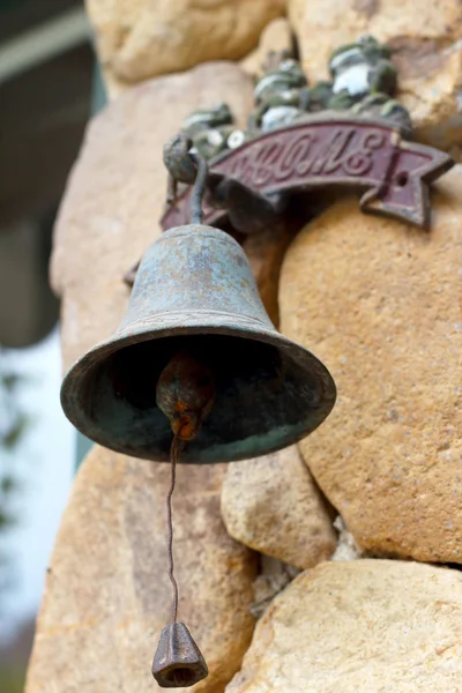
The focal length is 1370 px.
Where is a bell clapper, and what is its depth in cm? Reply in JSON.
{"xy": [185, 423], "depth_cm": 61.0}
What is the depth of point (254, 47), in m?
0.862
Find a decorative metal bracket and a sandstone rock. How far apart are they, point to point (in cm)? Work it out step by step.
Decorative metal bracket: pixel (325, 169), depth ≈ 69.9 cm
Sandstone rock: pixel (124, 194), depth ≈ 82.7 cm
Offset across the image ≈ 11.3 cm
Depth offset = 82.7 - 69.9 = 12.8 cm
Distance = sqrt(offset across the image^2 + depth offset^2) = sqrt(11.3^2 + 12.8^2) = 17.1 cm
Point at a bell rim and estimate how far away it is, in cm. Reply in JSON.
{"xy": [189, 329], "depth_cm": 57.1}
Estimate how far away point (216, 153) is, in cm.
76.0
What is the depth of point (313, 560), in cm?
66.6
